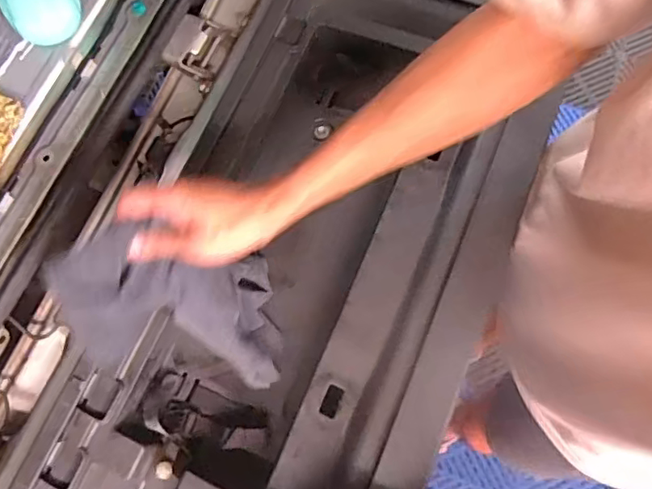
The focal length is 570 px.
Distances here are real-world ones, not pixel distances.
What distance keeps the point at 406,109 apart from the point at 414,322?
0.22 metres

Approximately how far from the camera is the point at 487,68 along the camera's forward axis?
1.423ft

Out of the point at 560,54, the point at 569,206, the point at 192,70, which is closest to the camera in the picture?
the point at 560,54

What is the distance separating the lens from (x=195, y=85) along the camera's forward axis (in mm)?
679

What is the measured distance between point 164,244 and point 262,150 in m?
0.22

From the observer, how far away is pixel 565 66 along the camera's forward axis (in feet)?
1.43

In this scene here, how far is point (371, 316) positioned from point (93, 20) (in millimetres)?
477

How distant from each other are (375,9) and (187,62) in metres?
0.23

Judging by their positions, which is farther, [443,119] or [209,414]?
[209,414]

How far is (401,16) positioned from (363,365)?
1.290ft

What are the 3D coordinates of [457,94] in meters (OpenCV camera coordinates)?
(0.099, -0.116, 0.445)

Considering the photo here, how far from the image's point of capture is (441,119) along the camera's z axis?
45.6 centimetres

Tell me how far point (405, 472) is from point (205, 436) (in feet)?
0.64

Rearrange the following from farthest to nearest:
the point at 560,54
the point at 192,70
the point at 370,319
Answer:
the point at 192,70 > the point at 370,319 > the point at 560,54

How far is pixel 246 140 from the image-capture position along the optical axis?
63.0 centimetres

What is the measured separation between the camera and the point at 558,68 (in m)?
0.43

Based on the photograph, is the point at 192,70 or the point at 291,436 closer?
the point at 291,436

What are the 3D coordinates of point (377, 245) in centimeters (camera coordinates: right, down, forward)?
(5.0, 0.0, 58.2)

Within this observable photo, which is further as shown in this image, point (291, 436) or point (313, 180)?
point (291, 436)

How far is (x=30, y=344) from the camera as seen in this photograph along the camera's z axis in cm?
60.3

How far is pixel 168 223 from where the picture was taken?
0.45 metres

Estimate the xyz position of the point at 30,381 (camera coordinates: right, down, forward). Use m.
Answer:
(-0.322, 0.150, 0.596)

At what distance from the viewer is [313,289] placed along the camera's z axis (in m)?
0.66
